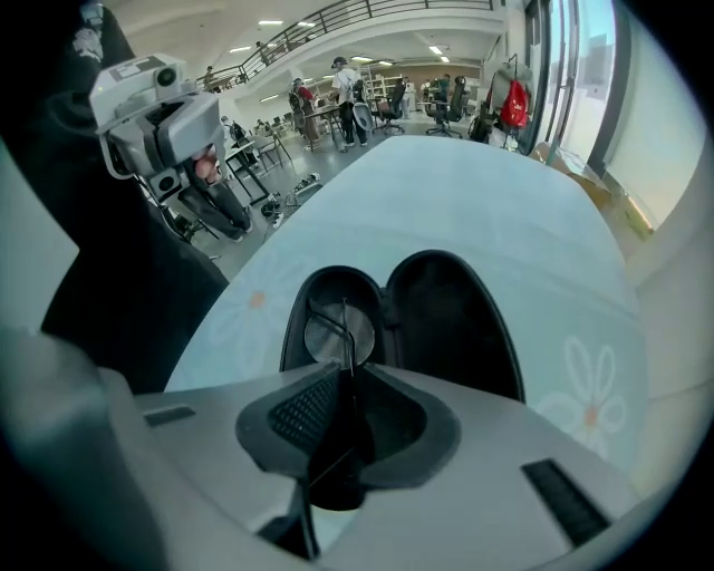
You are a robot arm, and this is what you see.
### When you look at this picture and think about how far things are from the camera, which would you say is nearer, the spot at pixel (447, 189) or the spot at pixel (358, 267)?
The spot at pixel (358, 267).

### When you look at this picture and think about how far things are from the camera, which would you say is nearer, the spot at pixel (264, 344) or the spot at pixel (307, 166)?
The spot at pixel (264, 344).

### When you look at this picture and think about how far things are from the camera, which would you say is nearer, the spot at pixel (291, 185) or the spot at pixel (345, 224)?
The spot at pixel (345, 224).

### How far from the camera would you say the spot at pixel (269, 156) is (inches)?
About 110.1 in.

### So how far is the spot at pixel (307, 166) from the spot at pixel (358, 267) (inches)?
About 120.2 in.

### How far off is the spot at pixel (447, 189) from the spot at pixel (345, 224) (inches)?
About 6.9 in.

